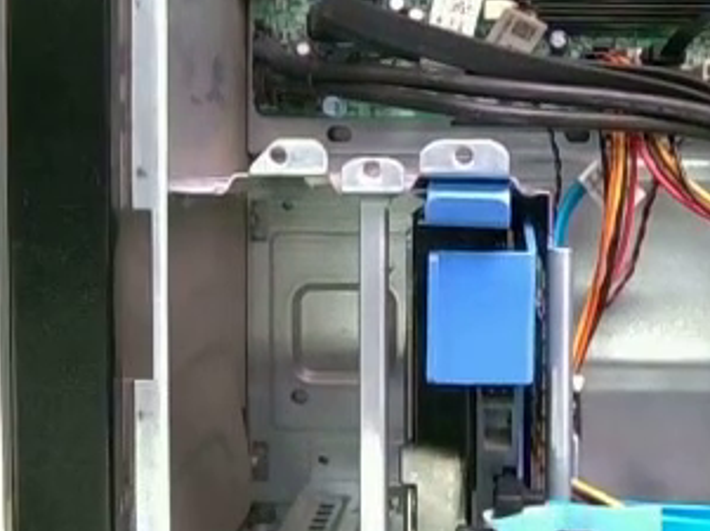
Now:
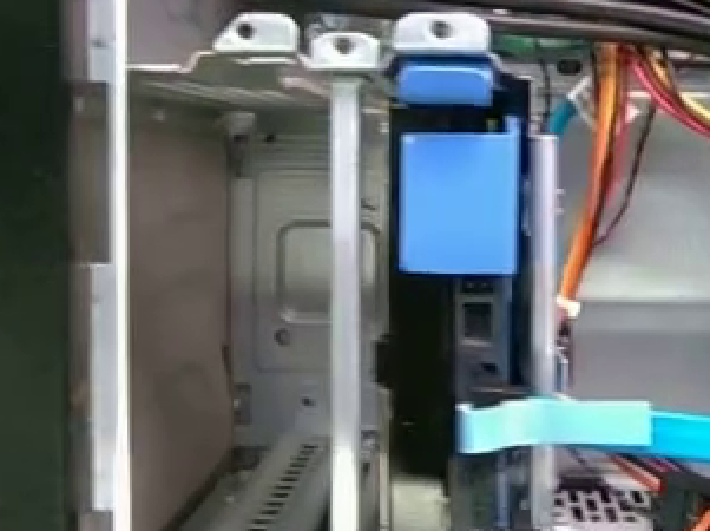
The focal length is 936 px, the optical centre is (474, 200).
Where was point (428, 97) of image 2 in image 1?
[451, 221]
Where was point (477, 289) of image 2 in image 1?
[497, 394]
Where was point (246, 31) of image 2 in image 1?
[279, 156]
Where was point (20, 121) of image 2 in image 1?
[69, 249]
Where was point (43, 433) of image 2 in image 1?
out of view
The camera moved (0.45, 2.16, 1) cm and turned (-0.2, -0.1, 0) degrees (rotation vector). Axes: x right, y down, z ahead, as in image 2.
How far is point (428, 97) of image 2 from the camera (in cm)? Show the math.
Same point in image 1: (451, 221)
Lens distortion: small
Corrected for the turn = (451, 221) rotated by (0.2, 0.1, 0) degrees = (453, 218)
Parallax in y = 218 - 97 = 121 px
Pixels from centre = 218 - 200 = 18 px
Depth = (focal length * move down - pixels from centre * move ahead) / parallax = (936 * 2.16 - 18 * 1) / 121 = (2021.76 - 18) / 121 = 2003.76 / 121 = 16.6 cm
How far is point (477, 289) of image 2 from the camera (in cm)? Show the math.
Same point in image 1: (497, 394)
Lens distortion: small
Corrected for the turn = (497, 394) rotated by (0.2, 0.1, 0) degrees = (499, 391)
Parallax in y = 391 - 289 = 102 px
Pixels from centre = 391 - 200 = 191 px
Depth = (focal length * move down - pixels from centre * move ahead) / parallax = (936 * 2.16 - 191 * 1) / 102 = (2021.76 - 191) / 102 = 1830.76 / 102 = 17.9 cm
